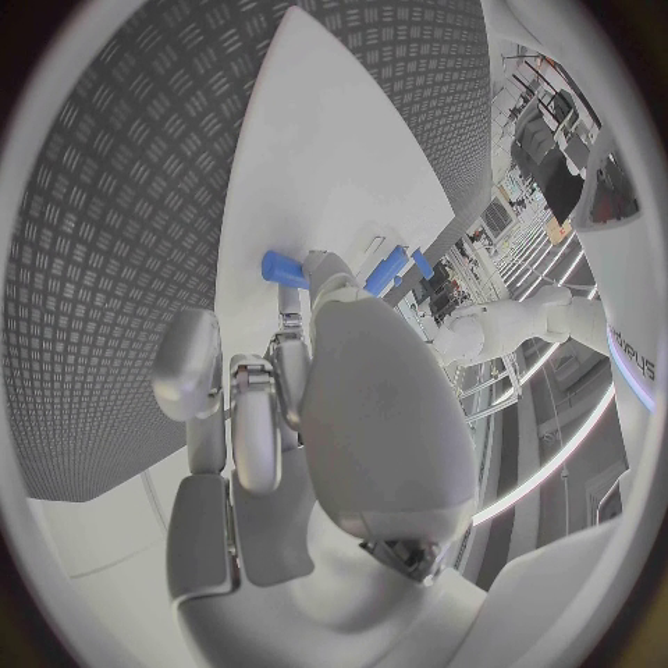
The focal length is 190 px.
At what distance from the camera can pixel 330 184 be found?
9.2 cm

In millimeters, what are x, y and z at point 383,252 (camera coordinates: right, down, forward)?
(56, -63, 174)

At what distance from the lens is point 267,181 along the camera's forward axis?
7.0 centimetres

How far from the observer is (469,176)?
18.8 cm

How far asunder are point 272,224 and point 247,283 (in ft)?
0.121

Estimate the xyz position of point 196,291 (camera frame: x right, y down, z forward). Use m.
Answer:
(-0.077, -0.020, 0.094)

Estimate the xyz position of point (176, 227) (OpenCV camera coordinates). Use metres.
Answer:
(-0.065, -0.036, 0.060)

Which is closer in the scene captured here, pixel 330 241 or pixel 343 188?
pixel 343 188

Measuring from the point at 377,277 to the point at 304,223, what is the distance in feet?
0.368

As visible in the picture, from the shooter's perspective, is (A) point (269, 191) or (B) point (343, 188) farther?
(B) point (343, 188)

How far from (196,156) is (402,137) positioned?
114 mm

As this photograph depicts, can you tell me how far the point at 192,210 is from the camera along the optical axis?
0.200 ft

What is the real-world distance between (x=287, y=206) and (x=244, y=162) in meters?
0.032

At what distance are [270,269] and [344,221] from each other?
2.39 inches

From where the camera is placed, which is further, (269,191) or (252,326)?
(252,326)

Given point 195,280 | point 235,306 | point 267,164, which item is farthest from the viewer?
point 235,306

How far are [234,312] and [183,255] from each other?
5.6 cm

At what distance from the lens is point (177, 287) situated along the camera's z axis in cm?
8.1

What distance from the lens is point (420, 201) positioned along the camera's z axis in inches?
6.55

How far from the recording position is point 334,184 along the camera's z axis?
9.3cm

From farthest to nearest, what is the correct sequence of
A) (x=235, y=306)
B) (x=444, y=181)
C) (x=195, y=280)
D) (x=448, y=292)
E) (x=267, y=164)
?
1. (x=448, y=292)
2. (x=444, y=181)
3. (x=235, y=306)
4. (x=195, y=280)
5. (x=267, y=164)

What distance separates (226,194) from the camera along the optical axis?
67 millimetres

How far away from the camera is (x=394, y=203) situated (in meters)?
0.143
